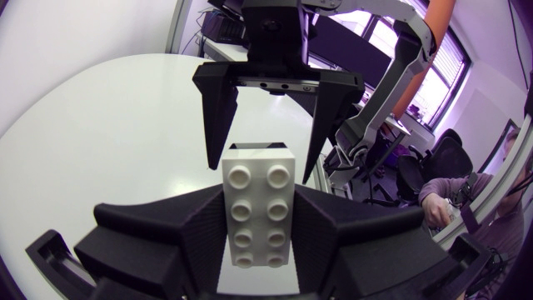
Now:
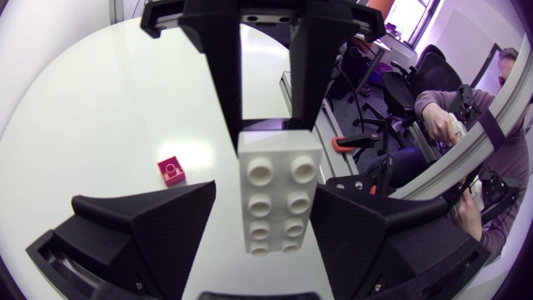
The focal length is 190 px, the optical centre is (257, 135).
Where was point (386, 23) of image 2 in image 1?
[410, 105]
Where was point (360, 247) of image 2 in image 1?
on the gripper
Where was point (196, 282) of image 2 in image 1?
out of view
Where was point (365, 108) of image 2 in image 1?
[376, 189]
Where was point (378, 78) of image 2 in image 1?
[394, 160]
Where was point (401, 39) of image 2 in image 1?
[422, 121]
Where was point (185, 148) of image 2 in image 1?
hidden
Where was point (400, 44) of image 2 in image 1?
[420, 127]
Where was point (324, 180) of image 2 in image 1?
hidden
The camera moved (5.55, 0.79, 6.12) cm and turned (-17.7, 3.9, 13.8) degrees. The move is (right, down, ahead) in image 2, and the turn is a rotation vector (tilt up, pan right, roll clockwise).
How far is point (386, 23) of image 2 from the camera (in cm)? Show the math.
Match in image 1: (410, 105)
Lens distortion: too large to triangulate
Depth ≈ 201.1 cm
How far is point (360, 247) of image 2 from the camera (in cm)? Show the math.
Match in image 1: it moves with the camera, so can't triangulate
Depth ≈ 5.1 cm
